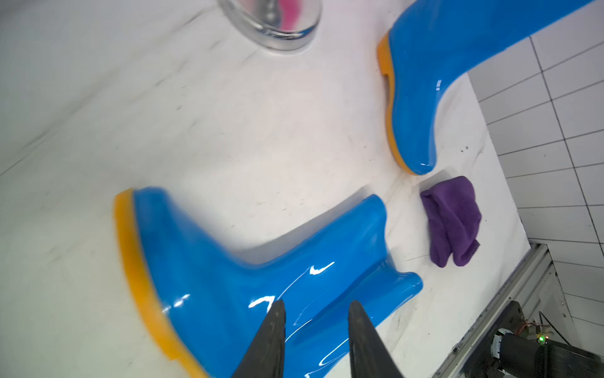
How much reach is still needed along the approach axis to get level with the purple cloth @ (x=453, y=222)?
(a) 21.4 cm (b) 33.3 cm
a
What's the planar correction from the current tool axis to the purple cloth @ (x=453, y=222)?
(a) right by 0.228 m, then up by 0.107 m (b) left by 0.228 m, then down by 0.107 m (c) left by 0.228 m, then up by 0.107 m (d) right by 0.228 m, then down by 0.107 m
d
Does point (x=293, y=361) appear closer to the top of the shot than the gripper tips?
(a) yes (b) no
b
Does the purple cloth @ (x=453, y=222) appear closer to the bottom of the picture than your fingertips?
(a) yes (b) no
b
